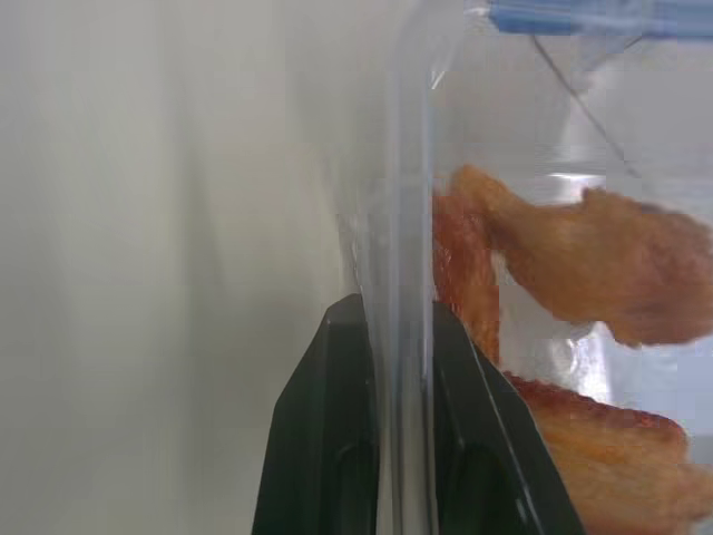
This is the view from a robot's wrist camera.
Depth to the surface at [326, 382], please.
6.6cm.
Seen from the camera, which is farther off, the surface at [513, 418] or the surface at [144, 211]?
The surface at [144, 211] sits farther back.
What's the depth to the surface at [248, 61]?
The surface at [248, 61] sits about 13.2cm away.
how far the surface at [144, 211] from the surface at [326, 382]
Just about 7.7cm.
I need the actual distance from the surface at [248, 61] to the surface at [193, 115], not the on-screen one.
roughly 2.5cm
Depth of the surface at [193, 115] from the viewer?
Roughly 12.3cm from the viewpoint.
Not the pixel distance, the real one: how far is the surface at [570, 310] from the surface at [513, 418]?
I get 6.0cm.
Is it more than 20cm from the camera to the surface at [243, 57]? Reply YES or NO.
NO
